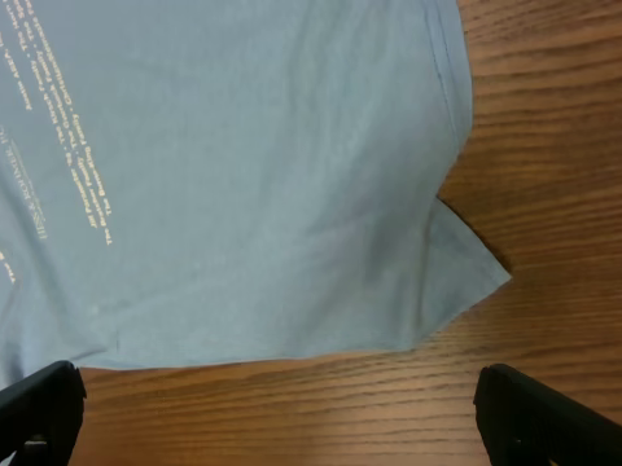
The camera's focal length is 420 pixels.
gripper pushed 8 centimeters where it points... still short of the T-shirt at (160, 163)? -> Yes.
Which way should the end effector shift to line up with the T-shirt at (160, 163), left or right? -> Left.
